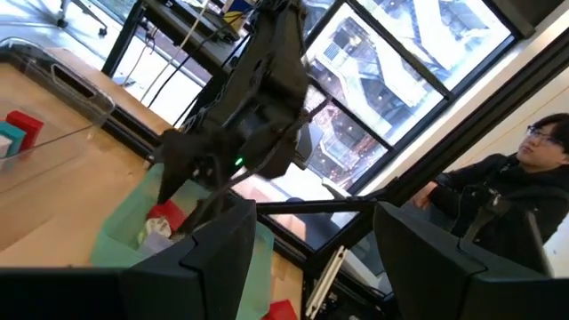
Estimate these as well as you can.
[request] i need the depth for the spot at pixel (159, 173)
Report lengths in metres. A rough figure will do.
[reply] 0.51
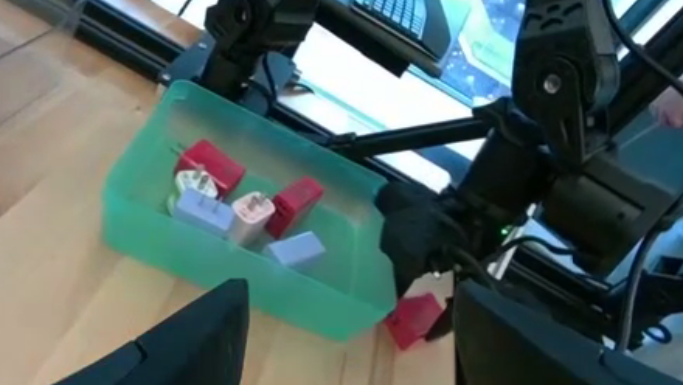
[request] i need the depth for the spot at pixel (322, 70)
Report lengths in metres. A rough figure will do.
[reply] 0.83
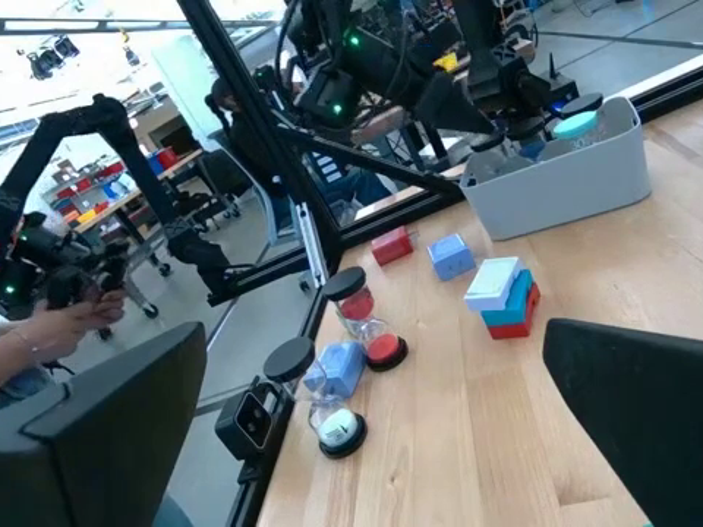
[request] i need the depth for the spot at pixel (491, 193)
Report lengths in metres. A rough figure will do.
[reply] 0.55
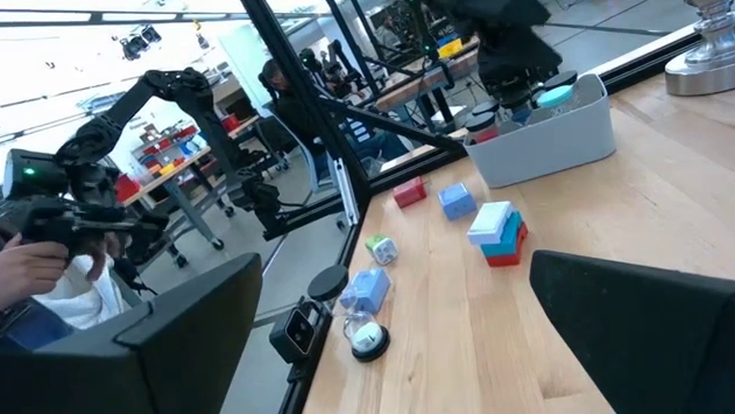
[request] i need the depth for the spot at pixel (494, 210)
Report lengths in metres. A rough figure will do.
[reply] 0.43
